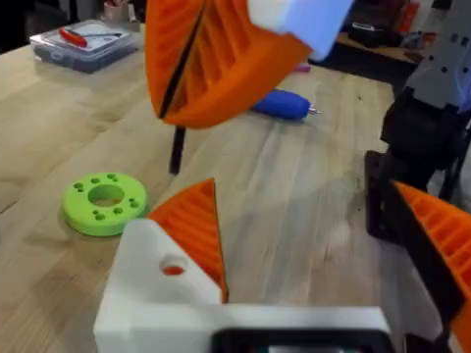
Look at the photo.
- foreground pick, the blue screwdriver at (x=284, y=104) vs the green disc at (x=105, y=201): The green disc
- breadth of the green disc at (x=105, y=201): 8 centimeters
